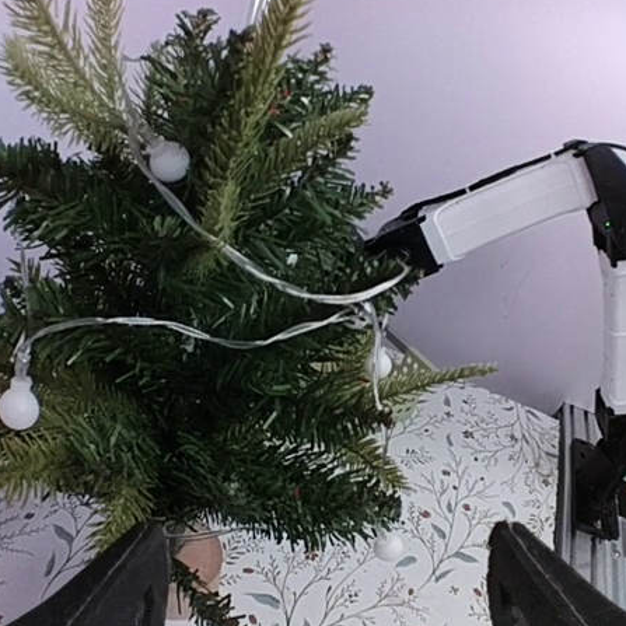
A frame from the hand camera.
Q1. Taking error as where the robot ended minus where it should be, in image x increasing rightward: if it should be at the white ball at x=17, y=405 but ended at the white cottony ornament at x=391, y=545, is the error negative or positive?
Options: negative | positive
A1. positive

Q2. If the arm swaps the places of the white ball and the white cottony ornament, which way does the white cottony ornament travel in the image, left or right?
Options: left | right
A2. left

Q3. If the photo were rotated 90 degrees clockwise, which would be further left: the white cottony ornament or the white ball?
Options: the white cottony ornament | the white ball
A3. the white cottony ornament

